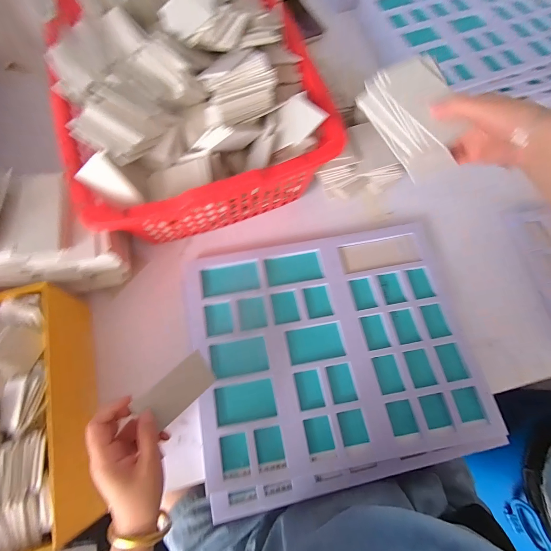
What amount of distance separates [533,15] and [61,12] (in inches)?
39.17

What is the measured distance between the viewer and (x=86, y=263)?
43.5 centimetres

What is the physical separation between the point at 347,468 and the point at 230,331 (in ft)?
0.847

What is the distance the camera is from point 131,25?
443 millimetres

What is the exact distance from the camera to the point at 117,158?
38.2 cm

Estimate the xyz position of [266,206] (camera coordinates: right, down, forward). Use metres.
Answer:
(-0.018, -0.125, 0.541)

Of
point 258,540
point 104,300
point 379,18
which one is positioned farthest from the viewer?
point 379,18

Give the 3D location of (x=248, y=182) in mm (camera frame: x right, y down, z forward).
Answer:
(-37, -126, 405)

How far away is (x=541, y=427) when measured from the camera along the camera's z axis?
25.18 inches

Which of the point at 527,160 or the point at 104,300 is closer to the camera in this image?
the point at 527,160

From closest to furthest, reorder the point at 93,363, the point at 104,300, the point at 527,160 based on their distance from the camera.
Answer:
the point at 527,160 → the point at 93,363 → the point at 104,300

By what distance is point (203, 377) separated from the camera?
1.281ft

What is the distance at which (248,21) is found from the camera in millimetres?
438

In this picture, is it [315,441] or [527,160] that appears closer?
[527,160]

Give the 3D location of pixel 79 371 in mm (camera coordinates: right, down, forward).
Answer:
(-285, 139, 425)

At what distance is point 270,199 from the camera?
0.523 meters

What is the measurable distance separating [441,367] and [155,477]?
41.7 cm

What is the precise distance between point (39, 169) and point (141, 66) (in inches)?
16.82

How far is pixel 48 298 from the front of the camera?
0.402 metres

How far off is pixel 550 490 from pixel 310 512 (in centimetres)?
53.6

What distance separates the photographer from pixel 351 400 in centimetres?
45.8

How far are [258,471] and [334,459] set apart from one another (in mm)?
108

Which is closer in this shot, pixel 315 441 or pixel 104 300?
pixel 315 441
